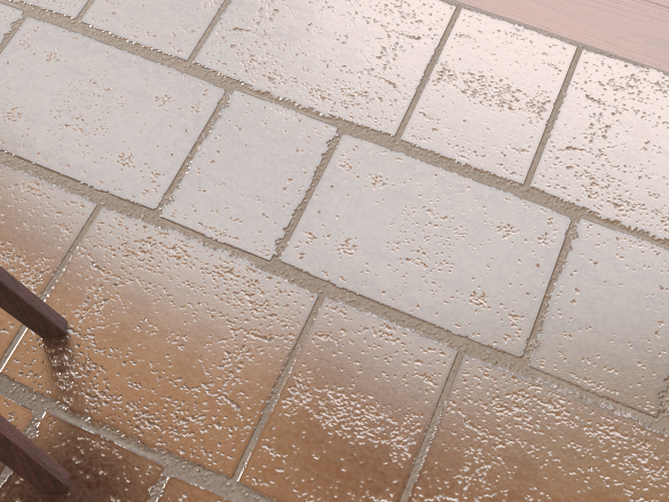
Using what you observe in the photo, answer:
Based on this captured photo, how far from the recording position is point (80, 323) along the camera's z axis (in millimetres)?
2048

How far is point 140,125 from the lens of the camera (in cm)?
225

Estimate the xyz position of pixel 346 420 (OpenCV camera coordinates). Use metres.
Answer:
(0.02, 0.32, 1.97)

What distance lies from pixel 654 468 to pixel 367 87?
1006 millimetres

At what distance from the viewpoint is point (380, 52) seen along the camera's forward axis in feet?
7.70

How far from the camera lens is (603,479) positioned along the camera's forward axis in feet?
6.32

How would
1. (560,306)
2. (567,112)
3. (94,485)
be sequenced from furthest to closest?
(567,112) → (560,306) → (94,485)

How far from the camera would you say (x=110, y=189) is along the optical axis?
2.18 meters

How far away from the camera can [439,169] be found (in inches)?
87.1

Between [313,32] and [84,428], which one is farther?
[313,32]

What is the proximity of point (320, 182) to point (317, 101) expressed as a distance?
0.69ft

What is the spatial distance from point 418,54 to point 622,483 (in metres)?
1.04

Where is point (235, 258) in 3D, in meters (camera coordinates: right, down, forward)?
(-0.21, 0.01, 2.11)

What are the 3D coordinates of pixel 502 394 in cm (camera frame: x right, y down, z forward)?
(32, 28, 200)

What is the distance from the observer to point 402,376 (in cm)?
201

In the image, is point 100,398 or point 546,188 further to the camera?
point 546,188

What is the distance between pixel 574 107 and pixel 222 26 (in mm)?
838

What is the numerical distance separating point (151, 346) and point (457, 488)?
650mm

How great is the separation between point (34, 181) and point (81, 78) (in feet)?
0.92

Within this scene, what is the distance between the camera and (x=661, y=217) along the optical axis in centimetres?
217

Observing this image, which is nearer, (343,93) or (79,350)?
(79,350)

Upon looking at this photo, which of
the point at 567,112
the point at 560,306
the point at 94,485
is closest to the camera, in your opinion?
the point at 94,485

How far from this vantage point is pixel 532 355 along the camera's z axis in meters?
2.03
